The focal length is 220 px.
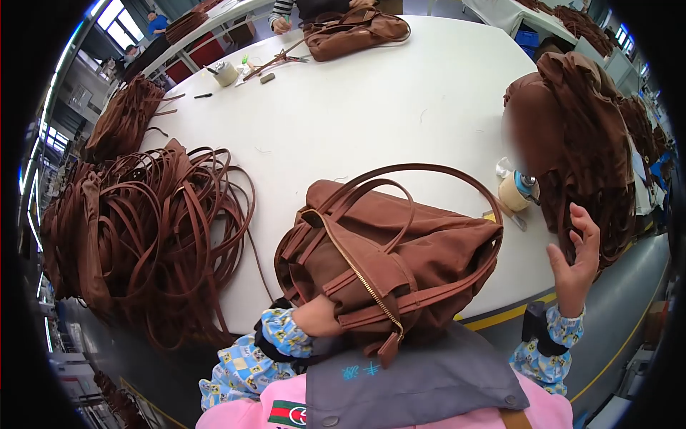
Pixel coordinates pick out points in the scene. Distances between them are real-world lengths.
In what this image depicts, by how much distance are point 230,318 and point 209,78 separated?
1.055m

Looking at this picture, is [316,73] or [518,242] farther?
[316,73]

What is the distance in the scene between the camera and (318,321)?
21.8 cm

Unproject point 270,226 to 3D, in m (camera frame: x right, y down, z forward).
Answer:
(-0.197, 0.017, 0.520)

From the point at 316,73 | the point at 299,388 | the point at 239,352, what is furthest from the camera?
the point at 316,73

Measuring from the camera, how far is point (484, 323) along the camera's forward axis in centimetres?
40.2

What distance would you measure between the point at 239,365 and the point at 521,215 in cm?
64.5

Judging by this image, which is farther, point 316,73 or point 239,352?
point 316,73

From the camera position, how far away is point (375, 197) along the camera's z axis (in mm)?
414

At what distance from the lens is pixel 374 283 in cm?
19.7

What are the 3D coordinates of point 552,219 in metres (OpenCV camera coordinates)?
(0.532, 0.000, 0.391)

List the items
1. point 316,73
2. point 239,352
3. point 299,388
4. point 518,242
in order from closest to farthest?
point 299,388 < point 239,352 < point 518,242 < point 316,73

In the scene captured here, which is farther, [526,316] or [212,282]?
[212,282]

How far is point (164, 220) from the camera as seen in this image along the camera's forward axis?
0.388 meters

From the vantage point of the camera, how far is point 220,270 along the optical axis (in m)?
0.470

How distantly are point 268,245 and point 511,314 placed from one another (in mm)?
632

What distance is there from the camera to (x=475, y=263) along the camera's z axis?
0.231 meters

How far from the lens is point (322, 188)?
0.465m

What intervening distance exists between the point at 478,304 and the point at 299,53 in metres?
1.448

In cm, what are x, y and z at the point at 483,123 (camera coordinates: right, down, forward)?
(39.6, -28.7, 51.8)

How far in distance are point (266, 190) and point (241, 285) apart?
255 mm

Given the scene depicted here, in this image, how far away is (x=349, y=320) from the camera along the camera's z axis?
7.54 inches

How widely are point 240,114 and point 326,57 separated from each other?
14.34 inches
